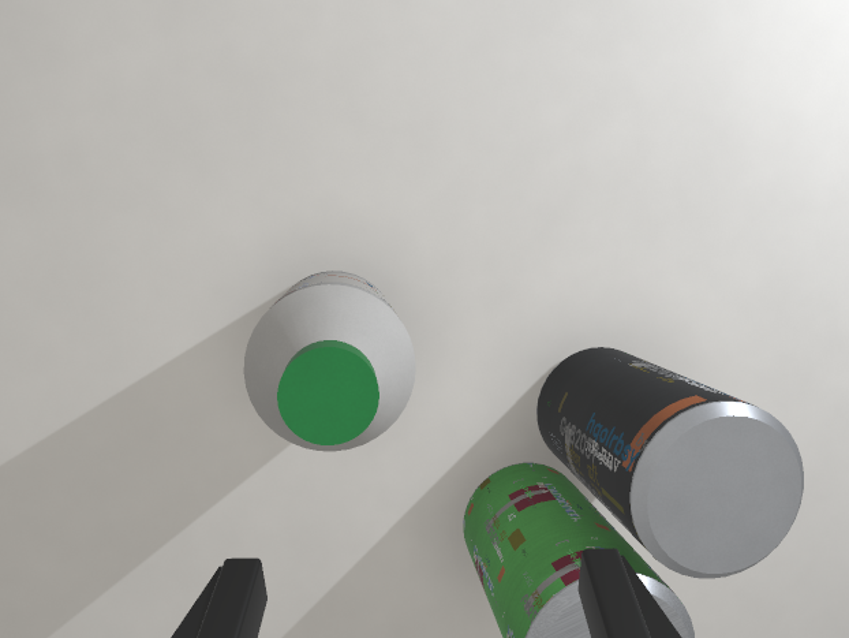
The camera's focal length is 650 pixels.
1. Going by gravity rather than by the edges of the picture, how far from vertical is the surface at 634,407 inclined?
0°
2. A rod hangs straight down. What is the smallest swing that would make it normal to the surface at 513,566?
90°
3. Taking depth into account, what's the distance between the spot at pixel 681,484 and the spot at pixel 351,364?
123 millimetres
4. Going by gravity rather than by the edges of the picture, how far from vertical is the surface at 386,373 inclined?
33°
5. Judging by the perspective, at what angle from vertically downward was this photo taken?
10°
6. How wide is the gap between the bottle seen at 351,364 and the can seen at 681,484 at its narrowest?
79 millimetres
